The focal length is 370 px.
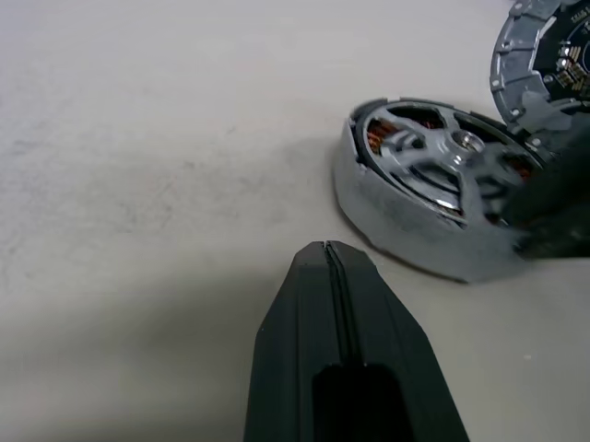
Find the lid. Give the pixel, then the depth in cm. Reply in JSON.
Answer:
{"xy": [539, 55], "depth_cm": 14.3}

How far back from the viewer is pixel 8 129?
0.15 metres

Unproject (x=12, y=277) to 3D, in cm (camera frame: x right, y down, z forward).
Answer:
(-8.3, 1.6, 10.5)

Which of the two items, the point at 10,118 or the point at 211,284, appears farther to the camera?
the point at 10,118

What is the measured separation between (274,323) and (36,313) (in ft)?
0.24

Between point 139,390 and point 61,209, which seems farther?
point 61,209

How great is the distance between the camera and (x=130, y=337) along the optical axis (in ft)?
0.32

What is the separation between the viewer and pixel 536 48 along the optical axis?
0.471 feet

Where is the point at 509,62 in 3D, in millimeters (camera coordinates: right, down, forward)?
(91, -69, 151)

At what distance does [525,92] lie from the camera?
5.90 inches

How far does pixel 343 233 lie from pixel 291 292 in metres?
0.07

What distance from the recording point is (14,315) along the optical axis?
9.7 cm

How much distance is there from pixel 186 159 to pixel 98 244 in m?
0.06

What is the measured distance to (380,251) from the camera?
13.5 centimetres

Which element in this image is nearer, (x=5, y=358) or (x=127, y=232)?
(x=5, y=358)

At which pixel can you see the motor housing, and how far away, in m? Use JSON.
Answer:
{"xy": [407, 230], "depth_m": 0.125}

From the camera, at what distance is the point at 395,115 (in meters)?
0.15

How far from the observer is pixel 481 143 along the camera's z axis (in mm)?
141

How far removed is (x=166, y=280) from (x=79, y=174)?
64 mm
